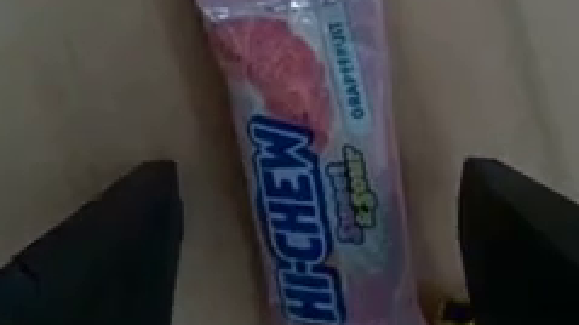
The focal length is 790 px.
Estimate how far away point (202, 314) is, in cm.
11.1
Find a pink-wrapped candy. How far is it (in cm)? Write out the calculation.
Pixel: (291, 8)
Endpoints: (252, 191), (395, 162)
Size in the image = √((395 − 252)² + (191 − 162)²) = 146 px
Physical size ≈ 2.0 cm
Distance from the camera = focal length × physical size / size in the image = 790 × 2.0 / 146 = 10.8 cm
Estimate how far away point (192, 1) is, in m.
0.108
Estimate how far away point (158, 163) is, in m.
0.107
